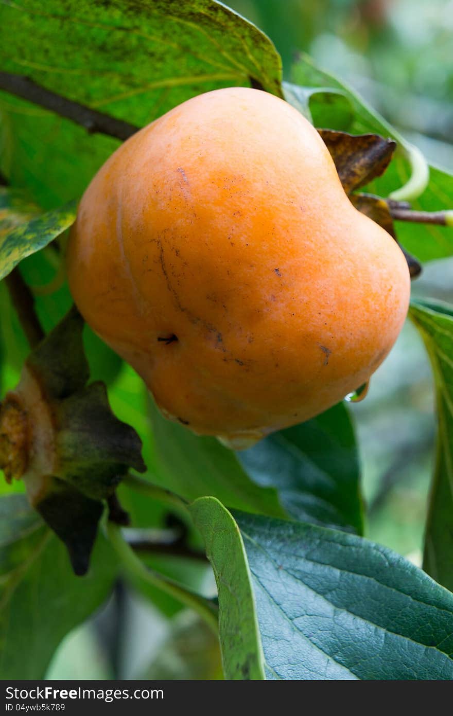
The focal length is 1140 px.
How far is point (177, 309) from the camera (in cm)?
23.7
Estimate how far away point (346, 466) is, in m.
0.34
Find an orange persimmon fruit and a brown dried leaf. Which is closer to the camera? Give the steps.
Orange persimmon fruit: at (237, 268), depth ≈ 22.9 cm
Brown dried leaf: at (384, 221), depth ≈ 25.7 cm
Comparison: 22.9 < 25.7
Answer: orange persimmon fruit
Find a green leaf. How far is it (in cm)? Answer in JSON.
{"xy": [231, 590], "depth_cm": 22.5}
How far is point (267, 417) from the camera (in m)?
0.25
